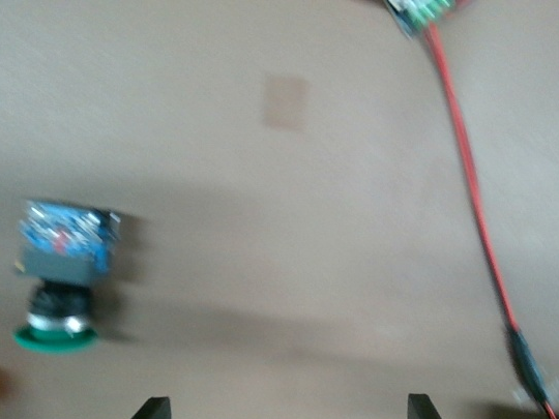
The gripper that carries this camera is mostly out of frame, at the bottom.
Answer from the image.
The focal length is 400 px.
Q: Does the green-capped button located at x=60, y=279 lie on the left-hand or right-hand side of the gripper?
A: I'd say left.
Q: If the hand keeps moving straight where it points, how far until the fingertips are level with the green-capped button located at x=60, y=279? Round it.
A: Looks like 5 cm.
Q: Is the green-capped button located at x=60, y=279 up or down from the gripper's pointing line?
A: Move the gripper up.
